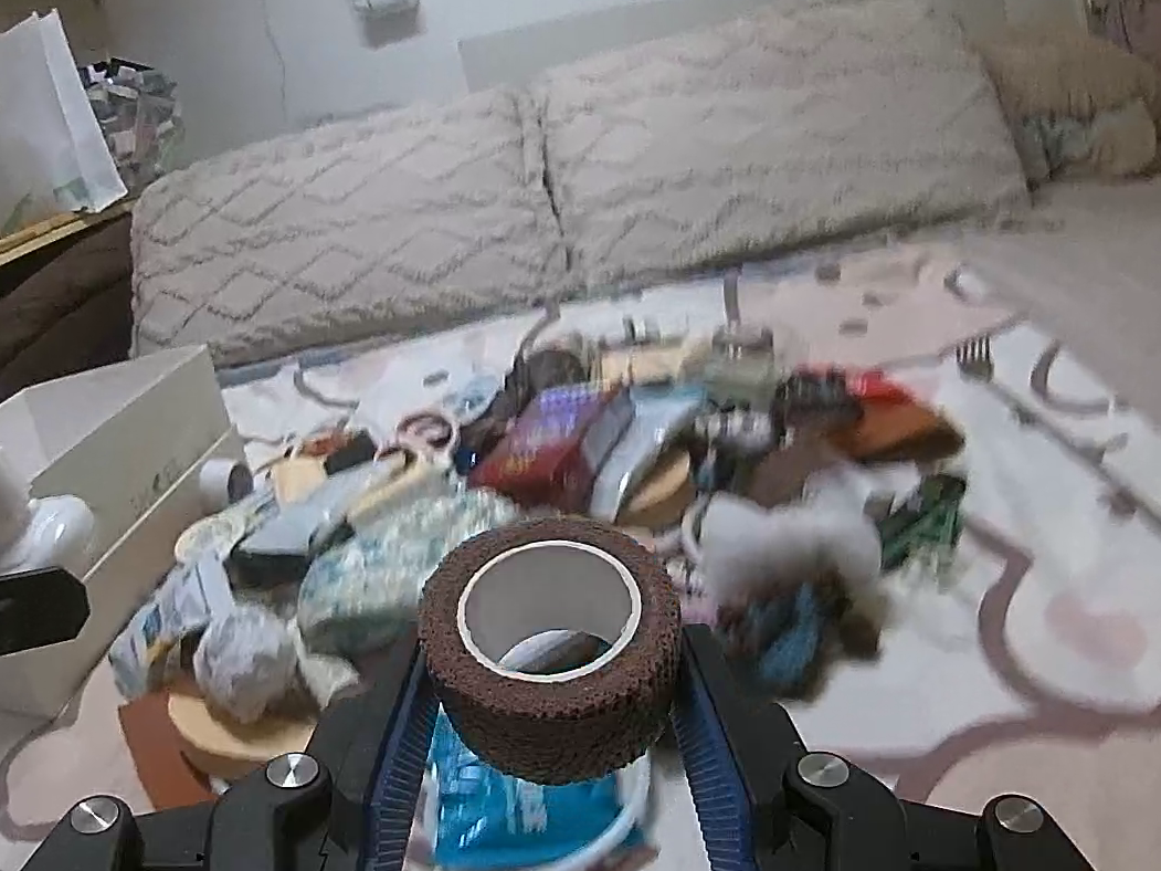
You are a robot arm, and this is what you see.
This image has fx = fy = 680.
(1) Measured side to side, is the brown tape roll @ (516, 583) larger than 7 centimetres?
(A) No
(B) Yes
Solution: (A)
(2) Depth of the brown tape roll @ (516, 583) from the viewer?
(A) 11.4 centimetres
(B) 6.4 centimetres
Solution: (A)
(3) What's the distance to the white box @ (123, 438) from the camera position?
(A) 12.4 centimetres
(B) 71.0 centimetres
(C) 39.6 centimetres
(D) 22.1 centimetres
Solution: (C)
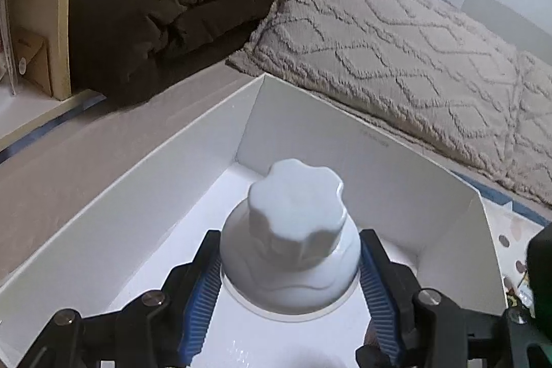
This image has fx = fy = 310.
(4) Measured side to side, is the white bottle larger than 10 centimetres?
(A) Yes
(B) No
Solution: (B)
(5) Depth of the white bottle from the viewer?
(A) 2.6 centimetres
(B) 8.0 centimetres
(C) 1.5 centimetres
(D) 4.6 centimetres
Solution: (B)
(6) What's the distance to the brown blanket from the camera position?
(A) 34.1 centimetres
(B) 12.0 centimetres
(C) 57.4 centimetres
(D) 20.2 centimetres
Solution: (A)
